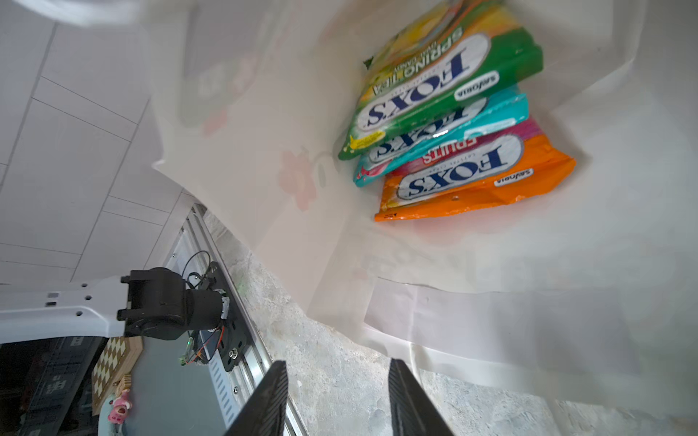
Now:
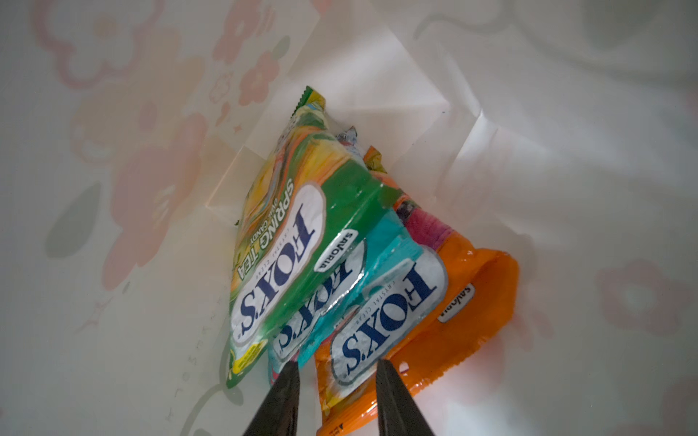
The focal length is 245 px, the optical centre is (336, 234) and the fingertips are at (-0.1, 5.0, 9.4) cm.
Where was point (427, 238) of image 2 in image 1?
[521, 131]
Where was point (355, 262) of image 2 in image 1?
[472, 110]
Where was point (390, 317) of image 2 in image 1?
[459, 174]
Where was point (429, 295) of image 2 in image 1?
[498, 167]
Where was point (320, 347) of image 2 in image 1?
[395, 175]
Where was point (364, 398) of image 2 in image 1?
[418, 207]
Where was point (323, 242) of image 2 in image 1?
[472, 76]
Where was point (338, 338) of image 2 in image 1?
[409, 177]
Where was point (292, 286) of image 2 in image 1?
[427, 102]
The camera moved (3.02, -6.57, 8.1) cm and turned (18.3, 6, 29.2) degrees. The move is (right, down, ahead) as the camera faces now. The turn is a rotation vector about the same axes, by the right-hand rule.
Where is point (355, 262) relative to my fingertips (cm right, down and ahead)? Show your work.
In image 1: (472, 110)
Lens distortion: small, but non-square pixels can throw off triangulation
Depth ≈ 12.4 cm
Right of the camera = (x − centre x) × depth / focal length = (355 − 336) × 12.4 / 245 = 1.0 cm
Down from the camera = (y − centre y) × depth / focal length = (262 − 234) × 12.4 / 245 = 1.4 cm
Offset = (right, down, depth) − fingertips = (1.0, 1.4, 12.4) − (-0.1, 5.0, 9.4) = (1.1, -3.6, 3.0) cm
If I closed now, would that point be between the fingertips? no
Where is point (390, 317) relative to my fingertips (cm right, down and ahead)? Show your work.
In image 1: (459, 174)
Lens distortion: small, but non-square pixels can throw off triangulation
Depth ≈ 14.5 cm
Right of the camera ≈ 3.2 cm
Down from the camera ≈ 4.6 cm
Offset = (right, down, depth) − fingertips = (3.2, 4.6, 14.5) − (-0.1, 5.0, 9.4) = (3.3, -0.4, 5.1) cm
If I closed now, would that point be between the fingertips? no
